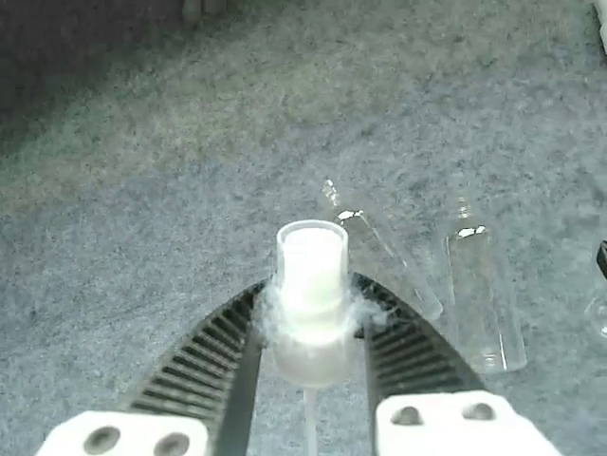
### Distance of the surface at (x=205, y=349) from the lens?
10.0 cm

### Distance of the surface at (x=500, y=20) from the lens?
30.1 cm

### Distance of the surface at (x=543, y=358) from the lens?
27.8 cm

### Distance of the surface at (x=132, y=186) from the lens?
33.4 cm

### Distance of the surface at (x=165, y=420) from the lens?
7.6 cm

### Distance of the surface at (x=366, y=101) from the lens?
31.1 cm

